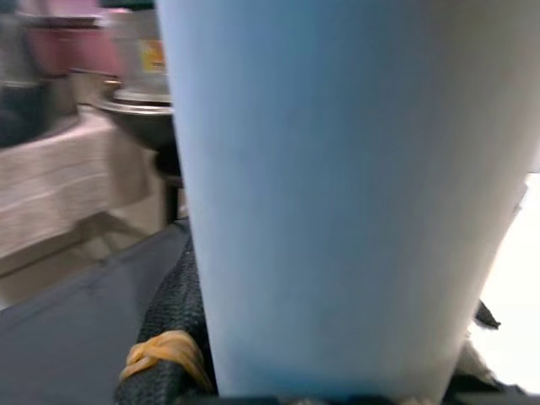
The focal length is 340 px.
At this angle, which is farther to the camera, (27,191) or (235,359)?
(27,191)

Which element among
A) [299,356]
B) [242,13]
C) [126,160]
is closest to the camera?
[242,13]

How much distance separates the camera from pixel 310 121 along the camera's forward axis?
1.72 inches

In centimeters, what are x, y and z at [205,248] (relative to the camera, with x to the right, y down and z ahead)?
(-1.2, 0.9, 6.2)

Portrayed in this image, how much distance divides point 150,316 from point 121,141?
2.648 feet

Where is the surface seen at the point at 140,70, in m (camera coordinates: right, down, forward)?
(-0.235, -0.234, 0.614)

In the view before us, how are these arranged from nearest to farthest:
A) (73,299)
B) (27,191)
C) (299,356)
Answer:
1. (299,356)
2. (73,299)
3. (27,191)

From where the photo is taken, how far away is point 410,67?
0.131ft

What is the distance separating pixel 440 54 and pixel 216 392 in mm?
75

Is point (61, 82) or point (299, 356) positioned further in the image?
point (61, 82)

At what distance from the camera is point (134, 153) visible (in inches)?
32.68

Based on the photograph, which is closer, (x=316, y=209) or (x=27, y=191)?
(x=316, y=209)

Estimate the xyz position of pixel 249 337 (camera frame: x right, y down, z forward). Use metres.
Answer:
(-0.004, 0.025, 0.062)

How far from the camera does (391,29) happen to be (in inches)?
1.51

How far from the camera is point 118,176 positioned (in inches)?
31.98

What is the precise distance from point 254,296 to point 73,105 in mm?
861

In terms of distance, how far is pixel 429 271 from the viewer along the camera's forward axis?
52 millimetres

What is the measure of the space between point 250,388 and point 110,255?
34.2cm

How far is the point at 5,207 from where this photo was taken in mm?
636

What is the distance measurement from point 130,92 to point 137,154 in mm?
227

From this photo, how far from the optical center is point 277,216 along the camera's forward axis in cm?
5.0

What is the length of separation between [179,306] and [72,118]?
0.83 meters

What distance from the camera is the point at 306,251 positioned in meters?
0.05
